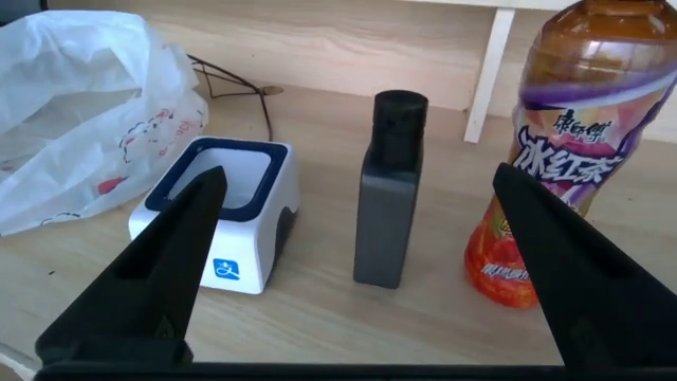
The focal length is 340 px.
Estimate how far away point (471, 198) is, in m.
0.343
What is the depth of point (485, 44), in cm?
46.0
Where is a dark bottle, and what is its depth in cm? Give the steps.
Pixel: (389, 201)
Opposite edges: (360, 183), (416, 192)
Size in pixels = sqrt((416 - 360)^2 + (192 - 183)^2) = 57 px
Real size ≈ 3.2 cm
Depth = focal length * real size / size in pixels = 340 * 3.2 / 57 = 19.1 cm
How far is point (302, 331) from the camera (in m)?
0.229
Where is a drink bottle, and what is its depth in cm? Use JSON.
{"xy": [561, 159], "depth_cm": 17.0}
